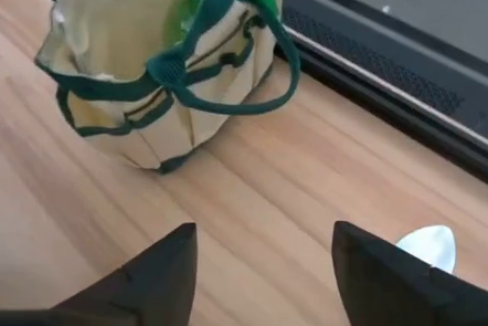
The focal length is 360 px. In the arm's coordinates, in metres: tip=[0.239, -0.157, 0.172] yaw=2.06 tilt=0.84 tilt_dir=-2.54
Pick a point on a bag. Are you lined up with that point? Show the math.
Bag: pixel (149, 96)
Where the gripper would land, going straight down: (276, 311)
Error right in the image ≈ -0.073 m
Error up in the image ≈ 0.116 m
Image right, in the arm's axes = (cos(yaw), sin(yaw)) = (cos(2.06), sin(2.06)) = (-0.470, 0.883)
Image up, in the arm's axes = (-sin(yaw), cos(yaw)) = (-0.883, -0.470)
Move = error right * image right + error up * image up = -0.073 * (-0.470, 0.883) + 0.116 * (-0.883, -0.470) = (-0.068, -0.119) m
New position = tip + move = (0.239, -0.157) + (-0.068, -0.119) = (0.171, -0.276) m
Distance to move = sqrt((-0.068)^2 + (-0.119)^2) = 0.137 m
Lined up (within 0.02 m)? 0.137 >= 0.02, so no
